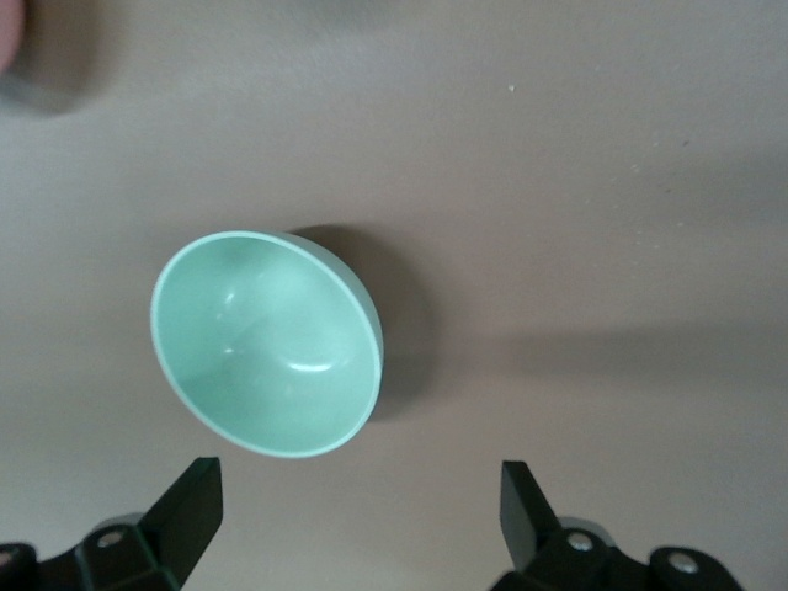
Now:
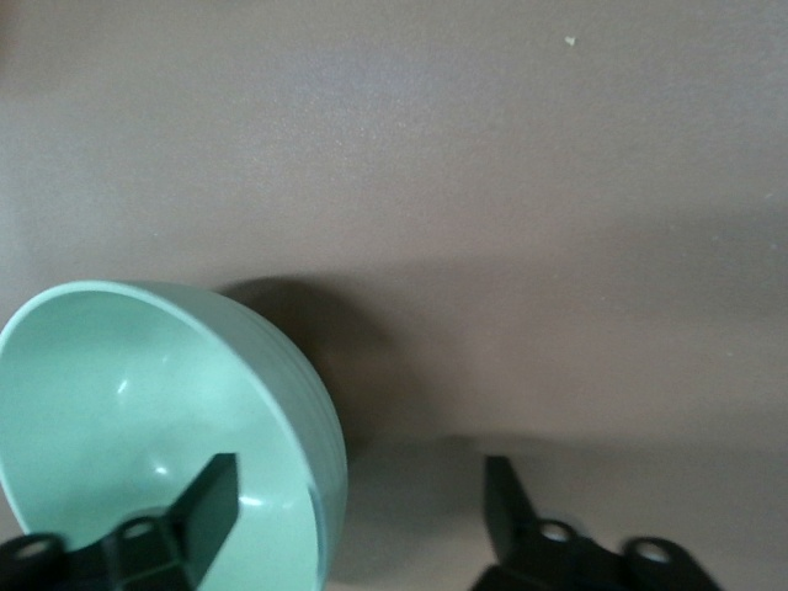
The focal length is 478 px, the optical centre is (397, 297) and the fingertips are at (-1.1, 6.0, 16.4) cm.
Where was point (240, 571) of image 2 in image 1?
[311, 409]
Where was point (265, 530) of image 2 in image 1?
[330, 379]
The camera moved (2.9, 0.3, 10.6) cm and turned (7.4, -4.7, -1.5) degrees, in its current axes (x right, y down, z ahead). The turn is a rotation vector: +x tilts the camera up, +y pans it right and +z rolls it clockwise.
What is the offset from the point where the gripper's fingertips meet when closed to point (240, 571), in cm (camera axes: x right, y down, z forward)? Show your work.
Match in image 1: (311, 409)
Lens distortion: small
Corrected for the turn = (311, 409) rotated by (-7.4, 4.7, 1.5) degrees = (345, 473)
Disparity in x = 345 - 240 = 105 px
Pixels from centre = 345 - 397 = -52 px
Depth = (focal length * move right - pixels from centre * move ahead) / disparity = (478 * 2.9 - (-52) * 10.6) / 105 = (1386.2 - (-551.2)) / 105 = 1937.4 / 105 = 18.5 cm
Right of the camera: about -6.1 cm
Down from the camera: about 10.8 cm
Offset = (right, down, depth) - fingertips = (-6.1, 10.8, 18.5) - (-1.1, 6.0, 16.4) = (-5.0, 4.8, 2.1) cm
Between the fingers? no
